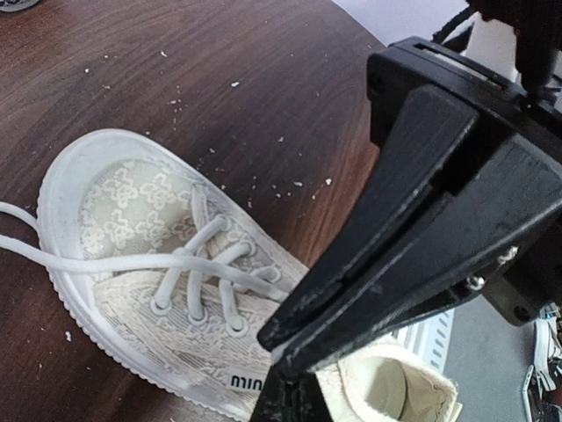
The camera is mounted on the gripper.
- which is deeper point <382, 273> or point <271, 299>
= point <271, 299>
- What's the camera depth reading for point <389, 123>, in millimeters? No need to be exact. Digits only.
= 94
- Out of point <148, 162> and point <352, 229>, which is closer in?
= point <352, 229>
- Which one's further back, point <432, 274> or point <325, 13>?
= point <325, 13>
